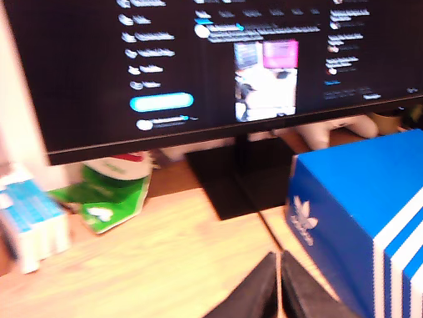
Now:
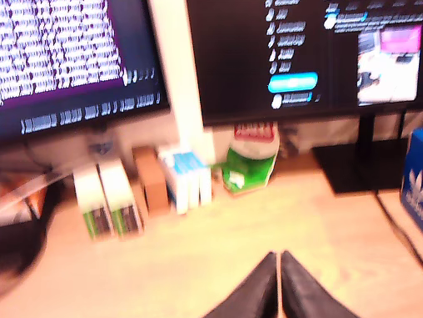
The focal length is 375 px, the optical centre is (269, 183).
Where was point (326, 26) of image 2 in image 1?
[200, 34]
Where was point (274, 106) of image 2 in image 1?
[142, 127]
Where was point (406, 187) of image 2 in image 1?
[291, 209]
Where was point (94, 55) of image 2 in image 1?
out of view
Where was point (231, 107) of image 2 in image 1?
[85, 131]
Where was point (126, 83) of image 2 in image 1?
out of view
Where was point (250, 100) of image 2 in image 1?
[109, 122]
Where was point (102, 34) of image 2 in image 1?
out of view
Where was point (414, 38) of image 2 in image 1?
[292, 51]
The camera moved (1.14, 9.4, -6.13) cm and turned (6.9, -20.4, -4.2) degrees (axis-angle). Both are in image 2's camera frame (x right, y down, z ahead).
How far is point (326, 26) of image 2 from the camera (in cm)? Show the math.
Match in image 1: (200, 34)
Lens distortion: small
With the camera's turn undone = (200, 34) rotated by (-6.9, 20.4, 4.2) degrees = (344, 84)
Shift in y = 84 - 26 = 58 px
Pixels from centre = 84 - 183 = -99 px
Depth = (focal length × move down - pixels from centre × move ahead) / shift = (375 × 9.4 - (-99) × (-6.13)) / 58 = (3525 - 606.87) / 58 = 2918.13 / 58 = 50.3 cm
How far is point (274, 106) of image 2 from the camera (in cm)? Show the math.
Match in image 1: (142, 127)
Lens distortion: small
With the camera's turn undone = (142, 127) rotated by (-6.9, 20.4, 4.2) degrees = (283, 171)
Shift in y = 171 - 106 = 65 px
Pixels from centre = 171 - 183 = -12 px
Depth = (focal length × move down - pixels from centre × move ahead) / shift = (375 × 9.4 - (-12) × (-6.13)) / 65 = (3525 - 73.56) / 65 = 3451.44 / 65 = 53.1 cm
